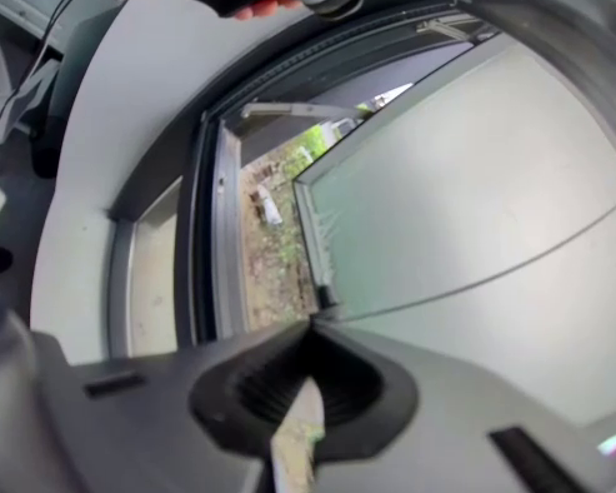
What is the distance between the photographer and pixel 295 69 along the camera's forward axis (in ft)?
0.83

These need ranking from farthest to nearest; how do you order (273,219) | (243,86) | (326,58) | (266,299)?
(273,219)
(266,299)
(243,86)
(326,58)

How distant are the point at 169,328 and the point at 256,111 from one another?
0.89 m

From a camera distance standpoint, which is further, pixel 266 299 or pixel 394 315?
pixel 266 299

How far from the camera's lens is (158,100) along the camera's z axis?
288 mm

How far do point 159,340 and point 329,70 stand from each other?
3.460 ft

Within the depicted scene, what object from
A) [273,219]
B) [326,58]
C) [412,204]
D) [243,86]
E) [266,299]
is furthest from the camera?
[273,219]

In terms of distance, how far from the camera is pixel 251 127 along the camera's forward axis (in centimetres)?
39.3

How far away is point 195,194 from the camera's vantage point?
0.26 meters

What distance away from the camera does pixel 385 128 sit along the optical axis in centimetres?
39.9

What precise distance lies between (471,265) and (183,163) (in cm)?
71.6

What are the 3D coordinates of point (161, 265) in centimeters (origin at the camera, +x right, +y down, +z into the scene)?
(-68.8, 10.1, 76.0)

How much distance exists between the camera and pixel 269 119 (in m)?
0.39

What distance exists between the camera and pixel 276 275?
1.70 meters

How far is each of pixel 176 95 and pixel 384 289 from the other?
0.63 m

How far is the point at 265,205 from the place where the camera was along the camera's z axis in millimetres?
1881

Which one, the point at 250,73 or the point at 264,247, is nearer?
the point at 250,73

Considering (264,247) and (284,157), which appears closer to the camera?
(264,247)

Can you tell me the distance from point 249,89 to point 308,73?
4.58 inches

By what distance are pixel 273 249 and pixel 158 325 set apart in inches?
46.92

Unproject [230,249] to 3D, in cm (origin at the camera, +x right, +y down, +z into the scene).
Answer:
(-13.5, 0.7, 31.6)

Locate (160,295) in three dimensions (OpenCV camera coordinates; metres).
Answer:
(-0.664, 0.233, 0.719)

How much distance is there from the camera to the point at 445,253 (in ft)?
1.00
